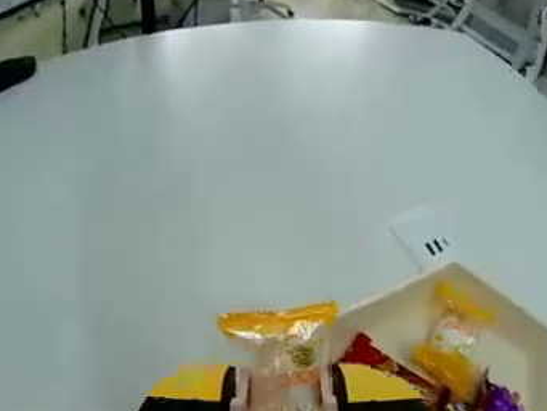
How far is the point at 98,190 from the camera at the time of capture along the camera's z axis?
27.9cm

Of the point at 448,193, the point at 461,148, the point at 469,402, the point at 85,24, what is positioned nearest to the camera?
the point at 469,402

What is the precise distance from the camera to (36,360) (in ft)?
0.589

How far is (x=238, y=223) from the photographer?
0.272 m

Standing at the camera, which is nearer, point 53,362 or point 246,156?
point 53,362

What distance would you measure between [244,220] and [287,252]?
0.045 meters

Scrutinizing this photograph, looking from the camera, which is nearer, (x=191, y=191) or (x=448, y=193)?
(x=191, y=191)

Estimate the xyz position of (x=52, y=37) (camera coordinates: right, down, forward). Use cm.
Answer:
(-190.4, -143.0, 218.7)

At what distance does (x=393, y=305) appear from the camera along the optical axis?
0.211m

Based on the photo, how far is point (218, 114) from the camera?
14.19 inches

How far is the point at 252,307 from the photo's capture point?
0.228 m

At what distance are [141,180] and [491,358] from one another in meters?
0.327

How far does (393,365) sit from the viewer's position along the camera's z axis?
187mm

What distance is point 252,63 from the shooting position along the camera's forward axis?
17.40 inches

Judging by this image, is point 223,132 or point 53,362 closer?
point 53,362

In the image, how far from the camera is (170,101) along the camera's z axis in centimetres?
37.0

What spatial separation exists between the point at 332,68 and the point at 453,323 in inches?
14.92

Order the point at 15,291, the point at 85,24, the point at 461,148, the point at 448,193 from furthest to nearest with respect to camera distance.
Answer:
the point at 85,24
the point at 461,148
the point at 448,193
the point at 15,291

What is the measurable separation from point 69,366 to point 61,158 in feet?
0.698

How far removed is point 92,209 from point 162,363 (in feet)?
0.485

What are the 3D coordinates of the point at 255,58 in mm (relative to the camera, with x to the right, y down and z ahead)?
(-26, -209, 452)

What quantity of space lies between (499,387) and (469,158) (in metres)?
0.279

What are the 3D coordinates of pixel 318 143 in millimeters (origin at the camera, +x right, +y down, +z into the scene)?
(46, -64, 343)
